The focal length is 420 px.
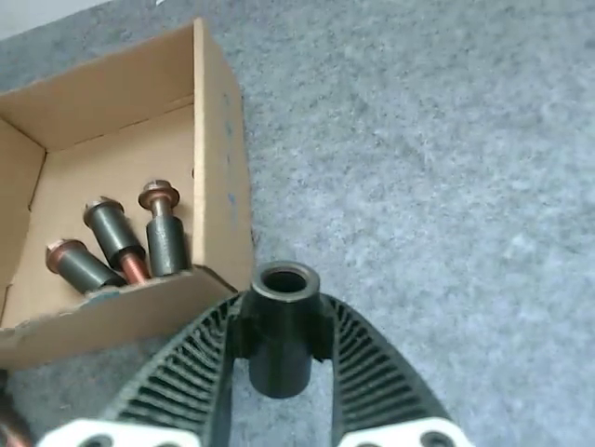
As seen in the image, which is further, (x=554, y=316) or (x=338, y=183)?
(x=338, y=183)

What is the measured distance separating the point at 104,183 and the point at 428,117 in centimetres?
19.3

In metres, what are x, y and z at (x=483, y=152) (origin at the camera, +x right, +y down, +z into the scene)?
(0.080, -0.033, 0.192)

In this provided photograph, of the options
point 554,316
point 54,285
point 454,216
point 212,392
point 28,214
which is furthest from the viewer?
point 28,214

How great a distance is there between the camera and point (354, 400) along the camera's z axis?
8.5 centimetres

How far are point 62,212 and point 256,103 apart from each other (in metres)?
0.135

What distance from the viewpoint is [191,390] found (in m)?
0.085

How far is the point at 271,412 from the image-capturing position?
16.4 cm

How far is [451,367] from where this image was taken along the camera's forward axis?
153 mm

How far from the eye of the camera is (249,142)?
241 mm

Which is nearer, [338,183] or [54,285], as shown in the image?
[338,183]

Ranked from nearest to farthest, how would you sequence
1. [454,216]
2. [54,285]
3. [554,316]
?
[554,316], [454,216], [54,285]

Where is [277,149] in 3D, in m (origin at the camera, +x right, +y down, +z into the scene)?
(-0.017, -0.041, 0.232)

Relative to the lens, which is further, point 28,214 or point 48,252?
point 28,214

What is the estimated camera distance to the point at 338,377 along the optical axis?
9.2 cm

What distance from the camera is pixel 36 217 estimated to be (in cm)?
26.1

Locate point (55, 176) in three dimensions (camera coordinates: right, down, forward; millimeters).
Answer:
(-166, -31, 275)

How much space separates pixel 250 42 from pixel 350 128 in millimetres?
118

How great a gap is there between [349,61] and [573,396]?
200mm

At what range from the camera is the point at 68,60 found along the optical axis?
0.355 meters

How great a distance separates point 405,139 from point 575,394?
12.8 cm

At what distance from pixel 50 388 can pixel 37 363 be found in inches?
0.61

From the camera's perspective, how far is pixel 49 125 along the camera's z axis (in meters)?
0.269
